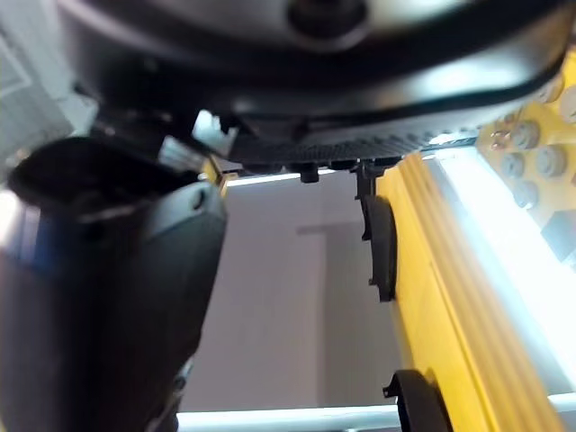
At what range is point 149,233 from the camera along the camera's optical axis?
0.052 m

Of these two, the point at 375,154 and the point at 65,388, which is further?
the point at 375,154

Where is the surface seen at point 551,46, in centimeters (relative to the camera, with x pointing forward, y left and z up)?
(4.9, -4.7, 3.3)

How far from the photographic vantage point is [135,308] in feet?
0.173

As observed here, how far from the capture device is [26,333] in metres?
0.040

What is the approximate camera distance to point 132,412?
0.061 metres

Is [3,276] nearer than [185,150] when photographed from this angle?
Yes

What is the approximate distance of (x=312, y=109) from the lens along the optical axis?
5.5 cm

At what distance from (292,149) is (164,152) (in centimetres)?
2.9

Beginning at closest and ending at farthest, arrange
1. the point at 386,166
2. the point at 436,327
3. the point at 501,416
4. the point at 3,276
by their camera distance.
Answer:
the point at 3,276, the point at 386,166, the point at 501,416, the point at 436,327

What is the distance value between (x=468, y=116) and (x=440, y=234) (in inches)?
9.04

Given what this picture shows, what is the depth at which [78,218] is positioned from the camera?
1.56 inches

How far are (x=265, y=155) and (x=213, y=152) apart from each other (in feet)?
0.043

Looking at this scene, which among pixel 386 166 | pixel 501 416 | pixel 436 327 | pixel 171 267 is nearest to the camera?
pixel 171 267

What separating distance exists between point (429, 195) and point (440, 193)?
1.2 centimetres

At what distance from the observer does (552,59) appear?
52 mm

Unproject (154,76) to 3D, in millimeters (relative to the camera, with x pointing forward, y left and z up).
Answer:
(50, 26, 27)

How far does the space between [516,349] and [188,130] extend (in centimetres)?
24.6

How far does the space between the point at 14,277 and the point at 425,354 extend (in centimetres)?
34.6

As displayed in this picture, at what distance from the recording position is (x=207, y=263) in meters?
0.076

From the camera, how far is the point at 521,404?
0.171 m

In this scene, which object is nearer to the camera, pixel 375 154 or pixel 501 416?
pixel 375 154

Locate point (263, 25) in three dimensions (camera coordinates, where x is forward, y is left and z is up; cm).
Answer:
(4.5, 0.5, 3.3)
